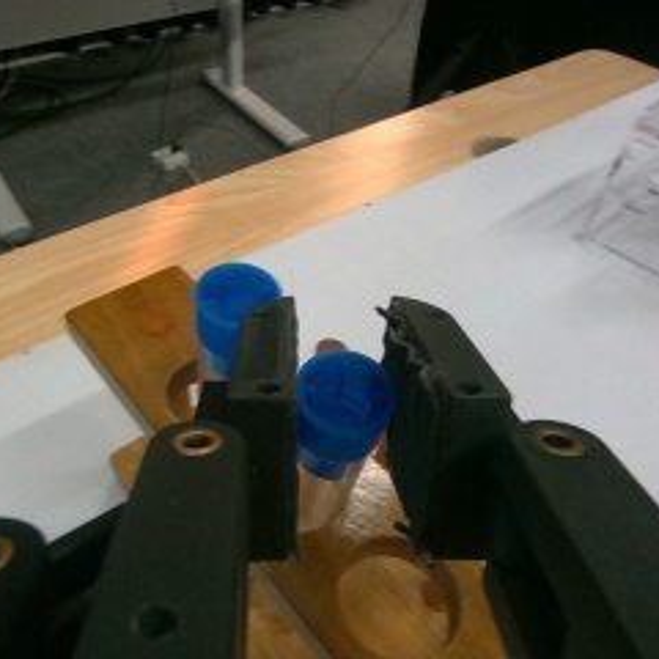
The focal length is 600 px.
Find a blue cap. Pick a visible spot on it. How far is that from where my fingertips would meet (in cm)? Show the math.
Where the fingertips would meet: pixel (336, 370), depth ≈ 11.4 cm
Blue cap: pixel (344, 385), depth ≈ 8.7 cm
Ahead = object depth − fingertip depth = 8.7 − 11.4 = -2.7 cm
Right of the fingertips ≈ -0.1 cm
Down from the fingertips ≈ 0.1 cm
Straight-line distance = √(ahead² + right² + down²) = √((-2.7)² + (-0.1)² + 0.1²) = 2.7 cm
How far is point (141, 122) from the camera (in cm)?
166.9
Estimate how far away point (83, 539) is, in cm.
6.7
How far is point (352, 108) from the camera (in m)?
1.777
